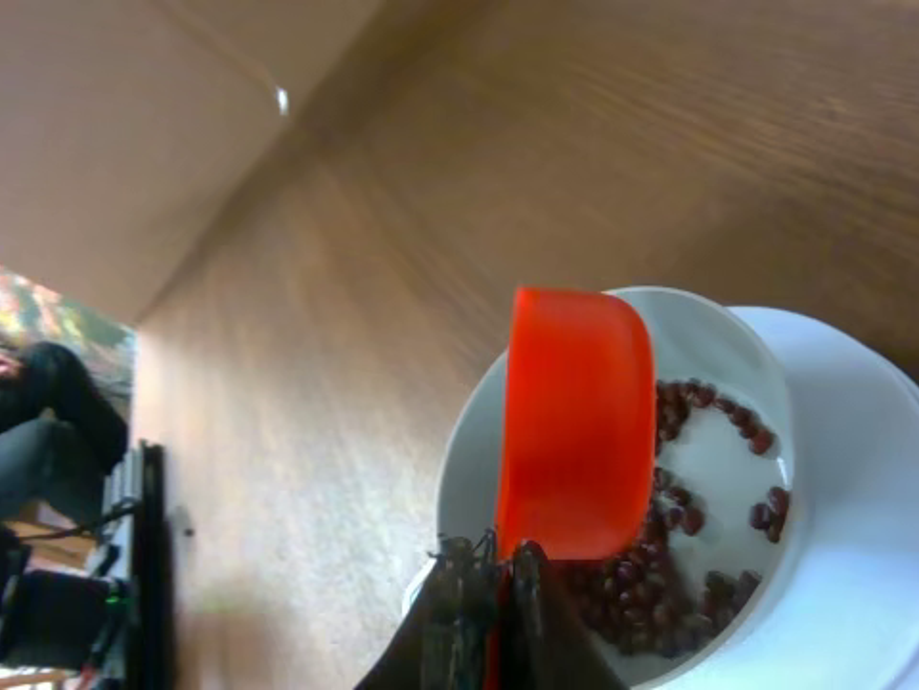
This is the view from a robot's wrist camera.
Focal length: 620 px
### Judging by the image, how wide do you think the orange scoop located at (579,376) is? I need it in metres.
around 0.027 m

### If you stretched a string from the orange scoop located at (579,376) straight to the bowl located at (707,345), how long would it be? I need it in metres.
around 0.100 m

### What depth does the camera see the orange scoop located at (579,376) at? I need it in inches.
around 4.3 in

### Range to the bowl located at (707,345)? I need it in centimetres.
around 19.7 cm

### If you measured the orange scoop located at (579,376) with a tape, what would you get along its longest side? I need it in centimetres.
around 5.0 cm

